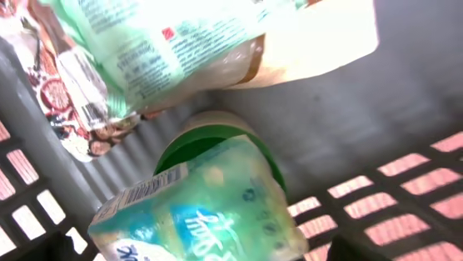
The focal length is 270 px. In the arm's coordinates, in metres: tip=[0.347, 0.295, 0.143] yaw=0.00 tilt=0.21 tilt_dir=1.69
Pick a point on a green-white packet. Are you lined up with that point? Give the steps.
Green-white packet: pixel (155, 50)
Going straight down, the gripper lands at: (195, 237)
Offset right in the picture ≈ -0.023 m
Offset up in the picture ≈ 0.071 m
Picture right, in the arm's axes = (cos(yaw), sin(yaw)) = (cos(0.00), sin(0.00)) = (1.000, 0.000)
Picture up, in the arm's axes = (-sin(yaw), cos(yaw)) = (0.000, 1.000)
Move = offset right × picture right + offset up × picture up = -0.023 × (1.000, 0.000) + 0.071 × (0.000, 1.000) = (-0.023, 0.071) m
Goal = tip + move = (0.347, 0.295) + (-0.023, 0.071) = (0.324, 0.366) m
Distance to move = √((-0.023)² + 0.071²) = 0.075 m
Lined up (within 0.02 m)? 0.075 ≥ 0.02, so no
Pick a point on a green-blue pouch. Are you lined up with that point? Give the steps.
Green-blue pouch: pixel (196, 225)
Going straight down, the gripper lands at: (195, 237)
Offset right in the picture ≈ 0.000 m
Offset up in the picture ≈ 0.004 m
Picture right, in the arm's axes = (cos(yaw), sin(yaw)) = (cos(0.00), sin(0.00)) = (1.000, 0.000)
Picture up, in the arm's axes = (-sin(yaw), cos(yaw)) = (0.000, 1.000)
Move = offset right × picture right + offset up × picture up = 0.000 × (1.000, 0.000) + 0.004 × (0.000, 1.000) = (0.000, 0.004) m
Goal = tip + move = (0.347, 0.295) + (0.000, 0.004) = (0.347, 0.299) m
Distance to move = √(0.000² + 0.004²) = 0.004 m
Lined up (within 0.02 m)? 0.004 < 0.02, so yes
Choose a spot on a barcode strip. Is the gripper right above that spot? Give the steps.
Barcode strip: pixel (141, 193)
Going straight down, the gripper lands at: (195, 237)
Offset right in the picture ≈ -0.023 m
Offset up in the picture ≈ 0.011 m
Picture right, in the arm's axes = (cos(yaw), sin(yaw)) = (cos(0.00), sin(0.00)) = (1.000, 0.000)
Picture up, in the arm's axes = (-sin(yaw), cos(yaw)) = (0.000, 1.000)
Move = offset right × picture right + offset up × picture up = -0.023 × (1.000, 0.000) + 0.011 × (0.000, 1.000) = (-0.023, 0.011) m
Goal = tip + move = (0.347, 0.295) + (-0.023, 0.011) = (0.324, 0.306) m
Distance to move = √((-0.023)² + 0.011²) = 0.025 m
Lined up (within 0.02 m)? 0.025 ≥ 0.02, so no
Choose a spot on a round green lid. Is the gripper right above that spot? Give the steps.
Round green lid: pixel (196, 143)
Going straight down, the gripper lands at: (195, 237)
Offset right in the picture ≈ -0.001 m
Offset up in the picture ≈ 0.029 m
Picture right, in the arm's axes = (cos(yaw), sin(yaw)) = (cos(0.00), sin(0.00)) = (1.000, 0.000)
Picture up, in the arm's axes = (-sin(yaw), cos(yaw)) = (0.000, 1.000)
Move = offset right × picture right + offset up × picture up = -0.001 × (1.000, 0.000) + 0.029 × (0.000, 1.000) = (-0.001, 0.029) m
Goal = tip + move = (0.347, 0.295) + (-0.001, 0.029) = (0.346, 0.324) m
Distance to move = √((-0.001)² + 0.029²) = 0.029 m
Lined up (within 0.02 m)? 0.029 ≥ 0.02, so no
